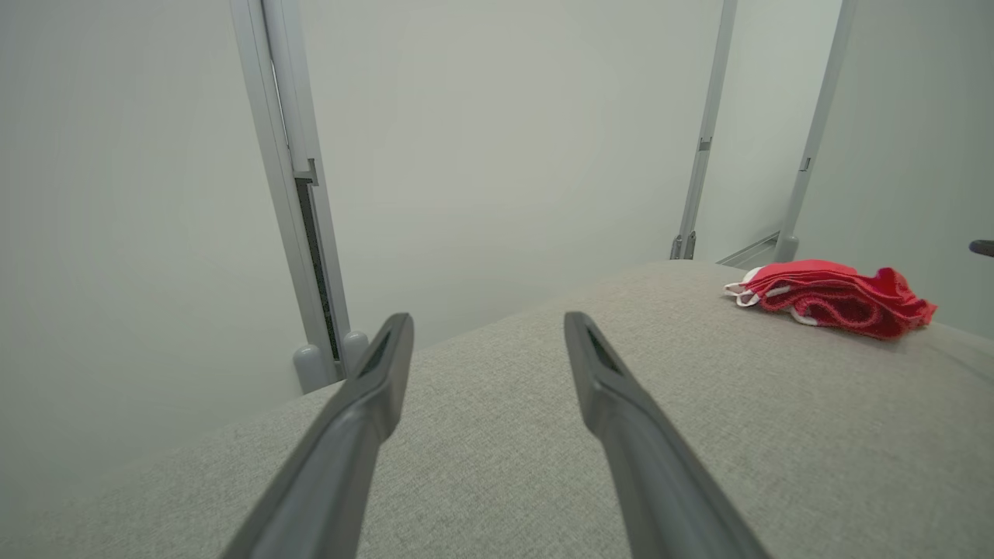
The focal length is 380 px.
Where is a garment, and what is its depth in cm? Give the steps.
Position in the image: (838, 300)
Opposite edges: (824, 327), (837, 263)
Span in pixels = sqrt((837 - 824)^2 + (327 - 263)^2) = 65 px
Real span ≈ 6.0 cm
Distance from the camera = focal length * real span / span in pixels = 380 * 6.0 / 65 = 35.1 cm
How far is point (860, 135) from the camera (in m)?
0.911
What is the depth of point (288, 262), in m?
0.520
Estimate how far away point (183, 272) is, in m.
0.447
